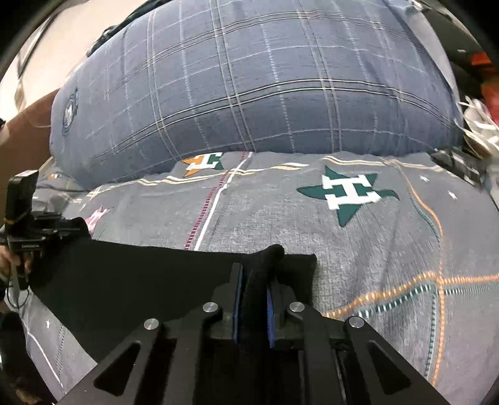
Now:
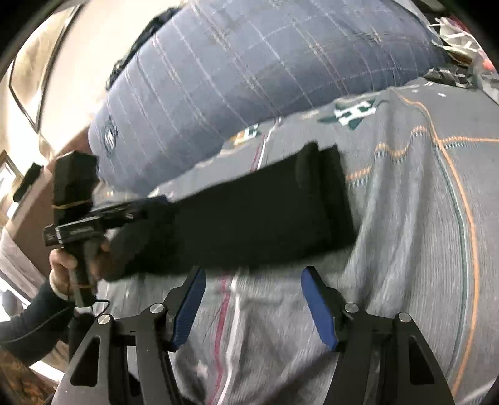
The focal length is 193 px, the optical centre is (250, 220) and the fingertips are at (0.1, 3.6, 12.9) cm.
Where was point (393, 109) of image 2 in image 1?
[400, 211]
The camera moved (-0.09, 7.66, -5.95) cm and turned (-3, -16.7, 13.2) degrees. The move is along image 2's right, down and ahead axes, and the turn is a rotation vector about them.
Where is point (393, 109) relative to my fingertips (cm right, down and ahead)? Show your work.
In image 1: (400, 211)
Lens distortion: too large to triangulate
Estimated depth ≈ 14.9 cm
Right of the camera ≈ 16.7 cm
Down from the camera ≈ -13.1 cm
Offset = (right, down, depth) - fingertips = (16.7, -13.1, 14.9) - (0.1, 3.6, 12.9) = (16.6, -16.7, 2.0) cm
Between the fingers? no
